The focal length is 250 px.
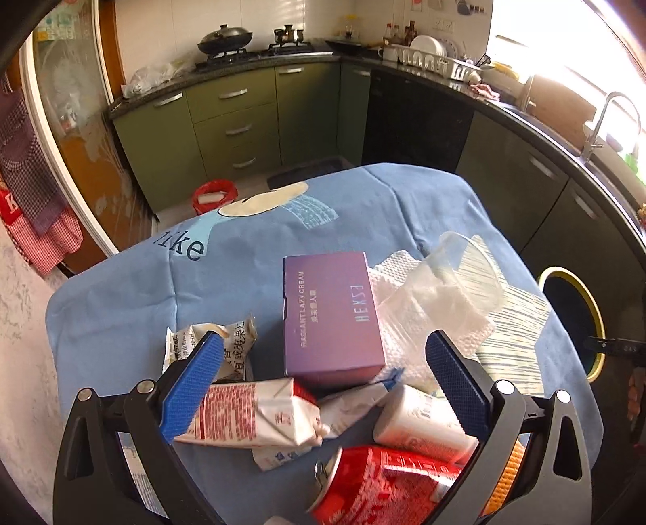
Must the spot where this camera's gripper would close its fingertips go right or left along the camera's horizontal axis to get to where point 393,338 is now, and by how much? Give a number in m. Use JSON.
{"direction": "right", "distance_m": 0.051}

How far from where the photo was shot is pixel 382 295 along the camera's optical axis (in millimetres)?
208

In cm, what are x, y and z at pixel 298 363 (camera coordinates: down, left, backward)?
(5.0, 1.1, -12.1)

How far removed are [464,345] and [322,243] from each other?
165 mm

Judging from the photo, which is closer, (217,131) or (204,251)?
(204,251)

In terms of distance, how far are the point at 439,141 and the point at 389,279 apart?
91.6cm

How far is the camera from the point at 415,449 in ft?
0.38

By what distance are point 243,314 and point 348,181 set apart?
20.8cm

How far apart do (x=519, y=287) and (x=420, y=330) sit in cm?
18.8

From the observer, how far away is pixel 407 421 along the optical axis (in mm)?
125

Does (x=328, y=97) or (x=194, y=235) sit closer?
(x=194, y=235)

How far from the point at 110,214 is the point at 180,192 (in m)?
0.58

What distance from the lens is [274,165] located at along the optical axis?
1451mm

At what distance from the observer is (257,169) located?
4.623 ft

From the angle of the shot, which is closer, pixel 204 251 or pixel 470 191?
pixel 204 251

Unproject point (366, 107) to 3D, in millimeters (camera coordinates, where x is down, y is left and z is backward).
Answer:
(-844, -242, -1117)

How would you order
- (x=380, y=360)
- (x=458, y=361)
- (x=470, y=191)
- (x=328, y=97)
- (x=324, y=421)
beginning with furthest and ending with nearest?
(x=328, y=97)
(x=470, y=191)
(x=324, y=421)
(x=380, y=360)
(x=458, y=361)

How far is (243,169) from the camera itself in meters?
1.35

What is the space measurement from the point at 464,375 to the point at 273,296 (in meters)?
0.18

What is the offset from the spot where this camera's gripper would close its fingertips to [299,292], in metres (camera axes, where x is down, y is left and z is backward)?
(-0.019, 0.012, -0.015)

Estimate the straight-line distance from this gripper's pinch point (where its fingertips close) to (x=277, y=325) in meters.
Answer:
0.09

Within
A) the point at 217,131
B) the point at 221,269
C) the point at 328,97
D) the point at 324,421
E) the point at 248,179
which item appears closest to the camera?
the point at 324,421

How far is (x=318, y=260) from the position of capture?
160 millimetres

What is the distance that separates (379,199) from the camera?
0.923 ft

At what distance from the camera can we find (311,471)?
138 millimetres

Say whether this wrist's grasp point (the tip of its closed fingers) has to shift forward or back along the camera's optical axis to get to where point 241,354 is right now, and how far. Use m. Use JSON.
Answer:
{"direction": "forward", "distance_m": 0.040}

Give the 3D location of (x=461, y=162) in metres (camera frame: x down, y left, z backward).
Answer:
(-0.399, -0.543, -0.789)
